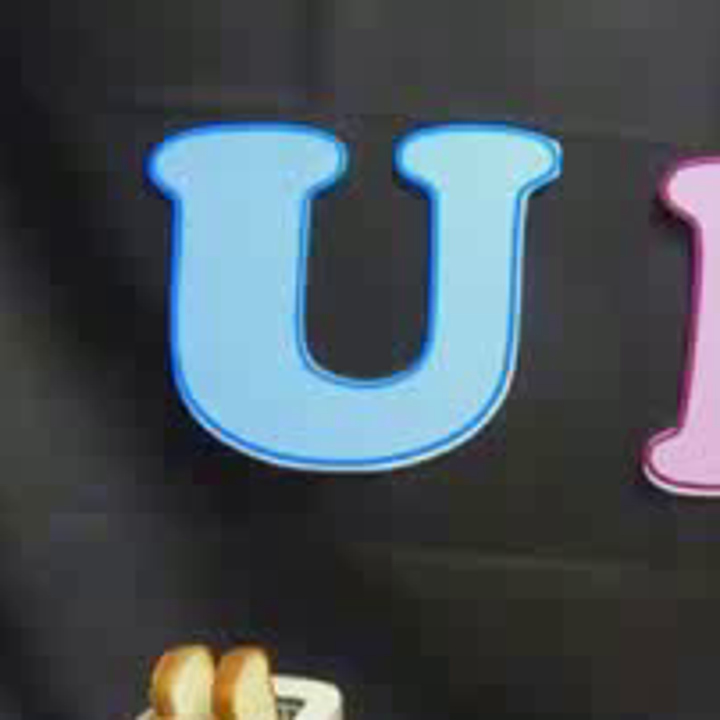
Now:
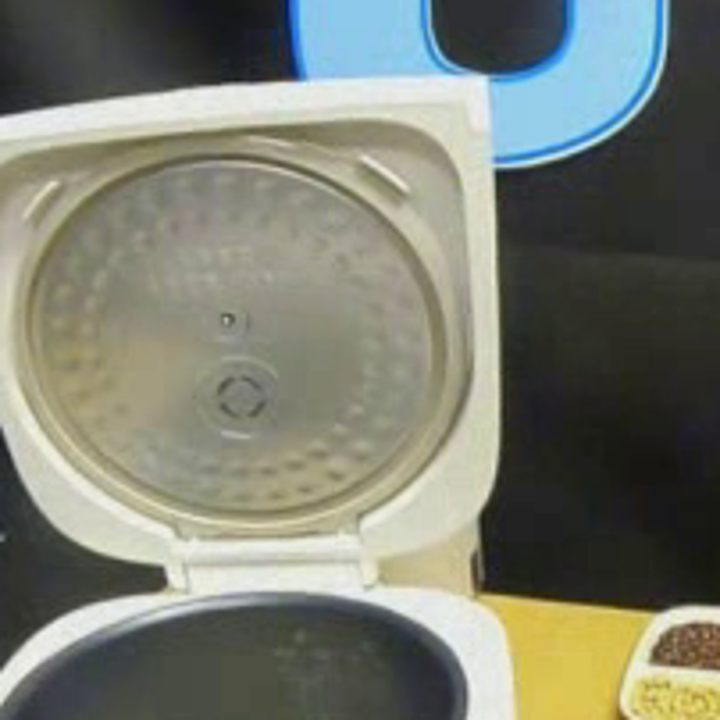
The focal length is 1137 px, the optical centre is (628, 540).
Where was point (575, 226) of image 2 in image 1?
[426, 526]
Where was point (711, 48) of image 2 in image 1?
[553, 363]
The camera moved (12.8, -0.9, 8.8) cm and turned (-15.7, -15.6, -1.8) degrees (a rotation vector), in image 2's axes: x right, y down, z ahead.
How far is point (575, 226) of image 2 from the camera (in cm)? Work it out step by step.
In image 1: (426, 526)
Lens distortion: too large to triangulate
Estimated depth ~ 81.1 cm
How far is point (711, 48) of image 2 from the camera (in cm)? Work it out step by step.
In image 1: (553, 363)
Lens distortion: too large to triangulate
Estimated depth ~ 74.3 cm
